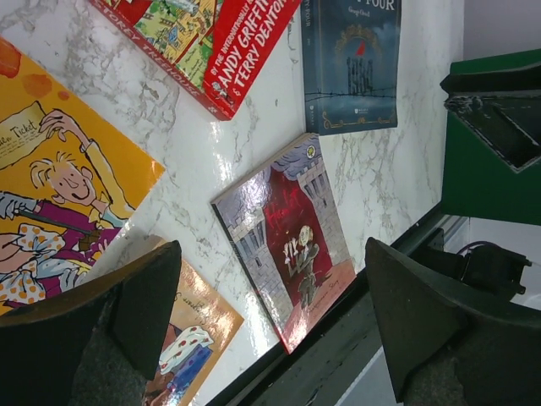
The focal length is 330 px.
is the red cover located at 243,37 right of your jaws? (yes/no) No
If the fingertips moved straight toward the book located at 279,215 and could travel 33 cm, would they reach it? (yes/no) Yes
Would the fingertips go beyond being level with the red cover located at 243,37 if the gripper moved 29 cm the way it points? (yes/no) Yes
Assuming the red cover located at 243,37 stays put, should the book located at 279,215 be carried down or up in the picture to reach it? Up
